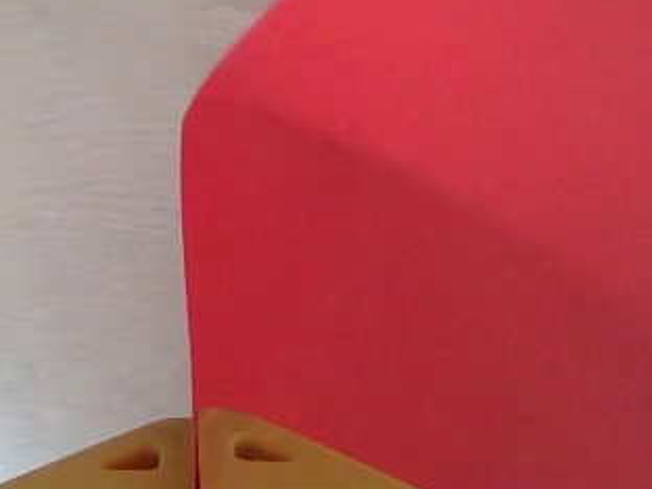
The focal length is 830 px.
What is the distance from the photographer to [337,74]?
0.466ft

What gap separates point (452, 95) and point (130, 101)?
5.6 cm

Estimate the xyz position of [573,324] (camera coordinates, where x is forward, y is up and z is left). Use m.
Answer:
(0.134, -0.012, -0.037)

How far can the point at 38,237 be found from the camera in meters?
0.143

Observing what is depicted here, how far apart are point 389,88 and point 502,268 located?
34mm

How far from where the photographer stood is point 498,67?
0.453 feet

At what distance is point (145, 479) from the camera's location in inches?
3.01

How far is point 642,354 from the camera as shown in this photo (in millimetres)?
133

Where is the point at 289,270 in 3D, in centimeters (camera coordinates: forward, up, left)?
(14.0, -0.4, 0.6)

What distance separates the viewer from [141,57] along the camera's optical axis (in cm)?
14.5

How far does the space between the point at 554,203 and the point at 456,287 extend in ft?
0.066

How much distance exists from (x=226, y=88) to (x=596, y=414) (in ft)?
0.256

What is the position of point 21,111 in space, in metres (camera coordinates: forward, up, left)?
(0.146, 0.025, 0.056)

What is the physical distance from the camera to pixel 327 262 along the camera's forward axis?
139 millimetres

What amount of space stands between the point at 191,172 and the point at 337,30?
36 millimetres

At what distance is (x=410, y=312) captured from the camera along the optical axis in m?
0.137

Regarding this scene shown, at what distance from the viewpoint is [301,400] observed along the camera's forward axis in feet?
0.452

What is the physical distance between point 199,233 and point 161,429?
59 mm
